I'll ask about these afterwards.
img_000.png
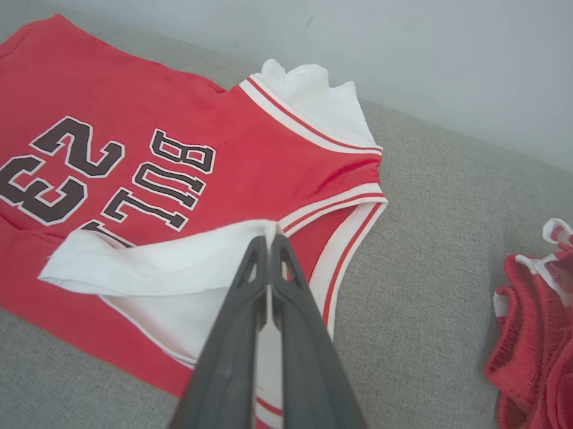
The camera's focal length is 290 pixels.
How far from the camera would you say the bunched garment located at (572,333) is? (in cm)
Approx. 16 cm.
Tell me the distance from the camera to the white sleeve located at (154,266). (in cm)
Approx. 15 cm.
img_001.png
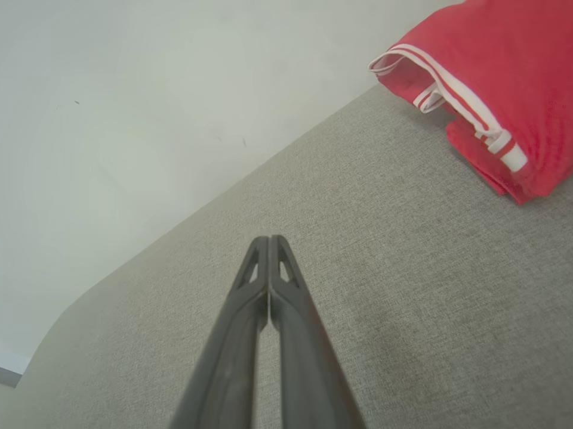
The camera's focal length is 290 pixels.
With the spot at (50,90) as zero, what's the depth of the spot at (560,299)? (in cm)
Approx. -38 cm.
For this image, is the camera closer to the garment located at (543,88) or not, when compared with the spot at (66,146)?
Yep.
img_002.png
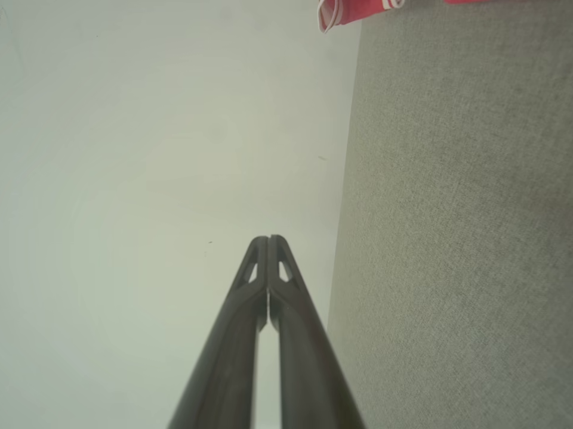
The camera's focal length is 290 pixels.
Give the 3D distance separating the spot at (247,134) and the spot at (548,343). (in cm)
Approx. 46 cm.
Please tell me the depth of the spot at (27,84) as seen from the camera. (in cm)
Approx. 42 cm.
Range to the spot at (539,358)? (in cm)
Approx. 13 cm.
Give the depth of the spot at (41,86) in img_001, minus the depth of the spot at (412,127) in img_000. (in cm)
18 cm.
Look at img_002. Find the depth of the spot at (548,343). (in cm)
Approx. 13 cm.
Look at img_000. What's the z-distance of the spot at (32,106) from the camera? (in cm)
Approx. 27 cm.
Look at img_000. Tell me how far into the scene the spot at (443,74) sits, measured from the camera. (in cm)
Approx. 41 cm.
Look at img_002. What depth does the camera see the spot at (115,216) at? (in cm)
Approx. 50 cm.
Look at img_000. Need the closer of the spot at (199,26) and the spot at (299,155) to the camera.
The spot at (299,155).
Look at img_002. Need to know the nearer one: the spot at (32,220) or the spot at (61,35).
The spot at (61,35).
